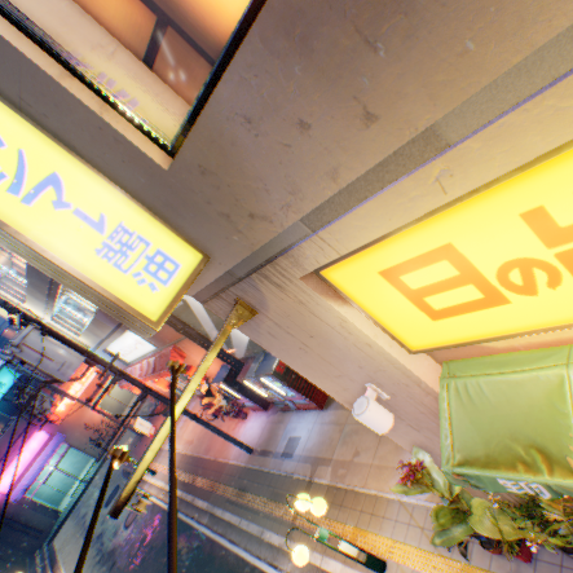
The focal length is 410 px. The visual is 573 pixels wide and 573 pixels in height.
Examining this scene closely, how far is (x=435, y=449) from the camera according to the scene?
5.59 metres

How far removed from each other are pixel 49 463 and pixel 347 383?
35553 millimetres

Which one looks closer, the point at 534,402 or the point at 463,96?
the point at 463,96

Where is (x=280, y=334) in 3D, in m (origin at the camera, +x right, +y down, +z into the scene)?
(-0.06, 0.56, 4.81)

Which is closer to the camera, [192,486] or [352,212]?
[352,212]

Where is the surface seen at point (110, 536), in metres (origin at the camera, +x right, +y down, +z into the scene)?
(-8.64, 12.41, 20.76)

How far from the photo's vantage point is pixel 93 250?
3571mm

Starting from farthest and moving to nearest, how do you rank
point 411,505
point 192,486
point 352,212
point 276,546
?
point 192,486 > point 276,546 > point 411,505 > point 352,212

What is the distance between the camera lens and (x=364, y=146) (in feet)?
7.60

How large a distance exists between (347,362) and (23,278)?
2293cm

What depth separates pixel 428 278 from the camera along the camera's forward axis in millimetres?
3108

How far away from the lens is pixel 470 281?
2.93 m

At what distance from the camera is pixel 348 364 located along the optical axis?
4.63 metres

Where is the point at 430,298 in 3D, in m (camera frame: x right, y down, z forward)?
(1.17, 0.10, 3.28)

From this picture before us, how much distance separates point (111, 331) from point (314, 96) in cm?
1907

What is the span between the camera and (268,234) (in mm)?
3375

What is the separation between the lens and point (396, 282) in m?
3.32

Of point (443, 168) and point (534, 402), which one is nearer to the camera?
point (443, 168)

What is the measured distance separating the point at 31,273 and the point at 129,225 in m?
16.1

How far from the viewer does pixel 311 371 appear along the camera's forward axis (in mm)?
5306

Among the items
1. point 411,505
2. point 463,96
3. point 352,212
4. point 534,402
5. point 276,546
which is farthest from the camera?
point 276,546

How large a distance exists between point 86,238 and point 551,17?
134 inches

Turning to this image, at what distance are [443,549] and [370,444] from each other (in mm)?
3142
